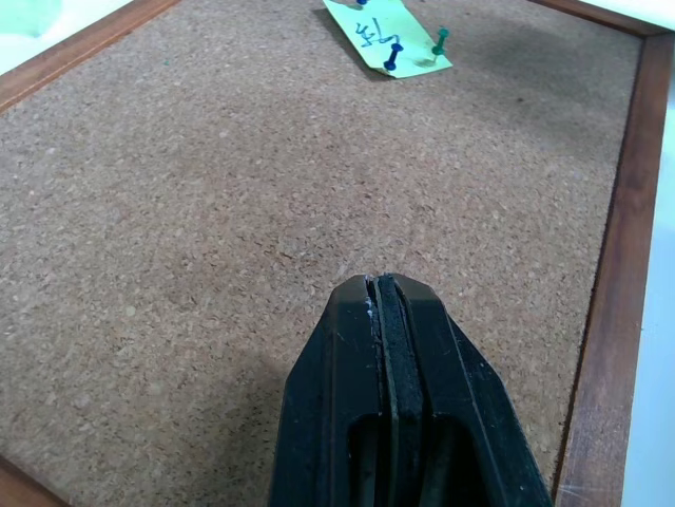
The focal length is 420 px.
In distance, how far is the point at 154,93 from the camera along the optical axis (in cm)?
19.8

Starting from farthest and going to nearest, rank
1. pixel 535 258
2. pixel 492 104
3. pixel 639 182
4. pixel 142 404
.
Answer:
1. pixel 492 104
2. pixel 639 182
3. pixel 535 258
4. pixel 142 404

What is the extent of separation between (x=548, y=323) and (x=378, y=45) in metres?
0.172

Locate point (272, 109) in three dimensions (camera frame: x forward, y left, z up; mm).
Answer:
(199, 31, 70)

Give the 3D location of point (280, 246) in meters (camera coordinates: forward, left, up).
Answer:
(0.157, 0.022, 0.003)

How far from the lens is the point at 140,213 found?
159 millimetres

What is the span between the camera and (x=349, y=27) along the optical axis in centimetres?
23.6

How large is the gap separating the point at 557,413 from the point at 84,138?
21.1 cm

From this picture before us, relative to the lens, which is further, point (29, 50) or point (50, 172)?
point (29, 50)

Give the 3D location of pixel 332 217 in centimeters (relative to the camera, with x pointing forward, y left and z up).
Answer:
(16.7, 0.2, 1.5)

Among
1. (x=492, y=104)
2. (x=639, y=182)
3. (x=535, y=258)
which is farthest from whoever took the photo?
(x=492, y=104)

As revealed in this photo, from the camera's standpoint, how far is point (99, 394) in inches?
4.83

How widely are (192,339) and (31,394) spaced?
0.048 m

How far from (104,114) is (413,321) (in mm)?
183

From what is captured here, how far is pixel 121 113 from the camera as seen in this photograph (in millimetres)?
189

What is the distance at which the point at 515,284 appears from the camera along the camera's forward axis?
0.514 ft

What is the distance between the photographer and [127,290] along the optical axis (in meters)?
0.142

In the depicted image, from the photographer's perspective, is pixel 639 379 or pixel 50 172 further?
pixel 50 172

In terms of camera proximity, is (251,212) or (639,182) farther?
(639,182)

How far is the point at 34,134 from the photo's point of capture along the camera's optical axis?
6.98 inches

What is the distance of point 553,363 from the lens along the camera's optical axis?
140 millimetres

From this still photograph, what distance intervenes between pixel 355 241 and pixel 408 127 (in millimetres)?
74

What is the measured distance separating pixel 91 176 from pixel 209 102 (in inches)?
2.53
